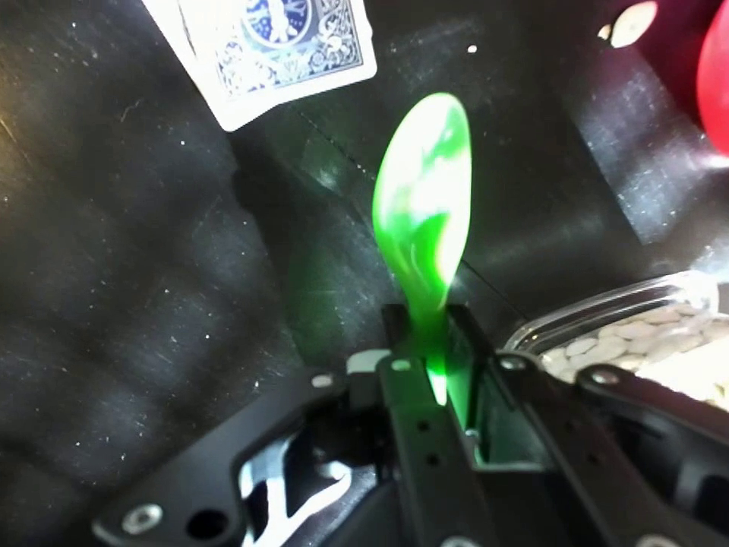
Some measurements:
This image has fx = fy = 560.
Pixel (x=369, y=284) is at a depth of 24 cm.
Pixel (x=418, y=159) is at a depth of 16 cm.
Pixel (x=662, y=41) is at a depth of 25 cm.
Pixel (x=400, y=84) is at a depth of 22 cm.
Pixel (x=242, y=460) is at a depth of 9 cm.
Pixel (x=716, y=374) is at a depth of 25 cm.
